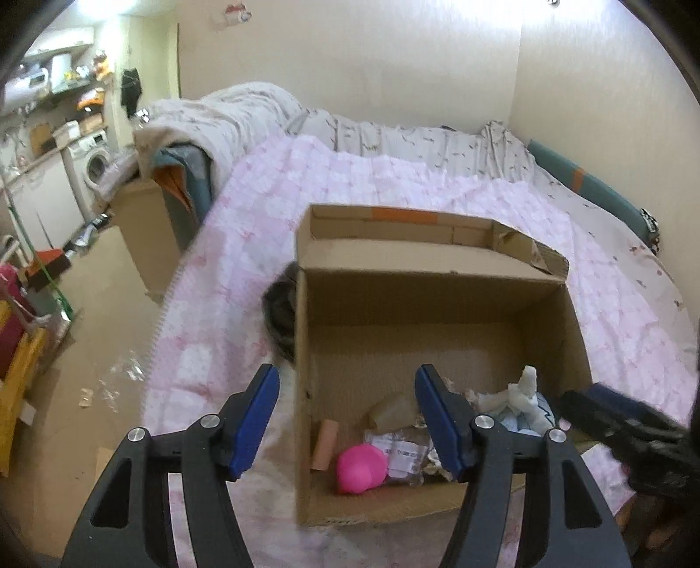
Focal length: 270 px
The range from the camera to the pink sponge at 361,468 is 195 mm.
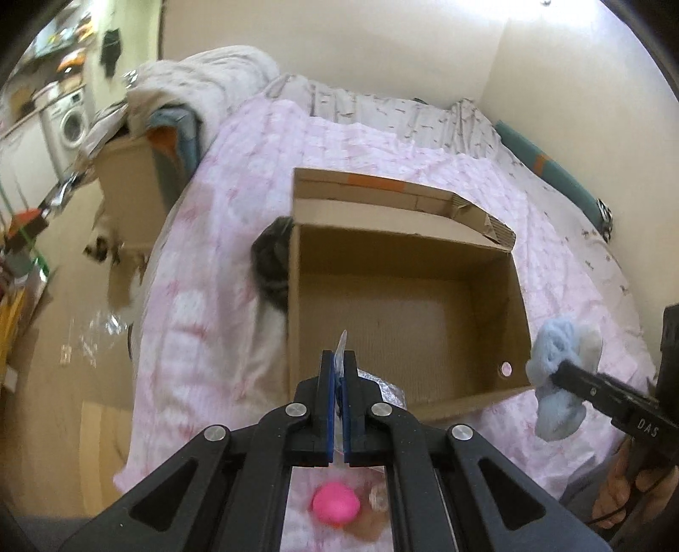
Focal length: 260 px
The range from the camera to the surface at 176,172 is 384 mm.
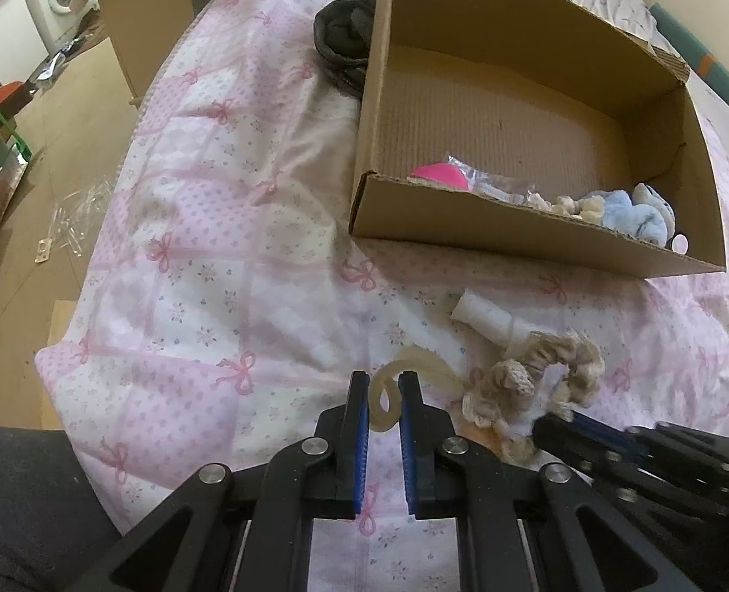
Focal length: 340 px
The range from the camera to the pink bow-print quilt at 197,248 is 176 mm.
